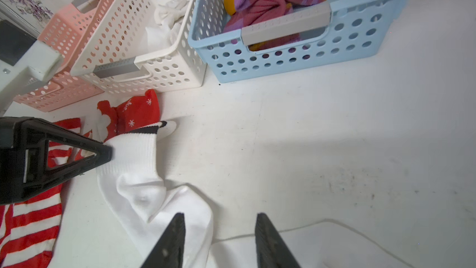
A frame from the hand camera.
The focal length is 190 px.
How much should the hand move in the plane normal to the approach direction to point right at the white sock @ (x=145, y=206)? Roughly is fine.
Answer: 8 cm left, then 9 cm down.
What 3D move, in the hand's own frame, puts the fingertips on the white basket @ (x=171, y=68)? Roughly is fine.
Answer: 6 cm left, then 3 cm up, then 19 cm forward.
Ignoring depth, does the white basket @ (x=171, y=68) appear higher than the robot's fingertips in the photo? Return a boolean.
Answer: True.
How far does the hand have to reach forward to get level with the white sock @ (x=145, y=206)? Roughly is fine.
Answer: About 8 cm.
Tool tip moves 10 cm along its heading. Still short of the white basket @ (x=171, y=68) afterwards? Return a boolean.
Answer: True
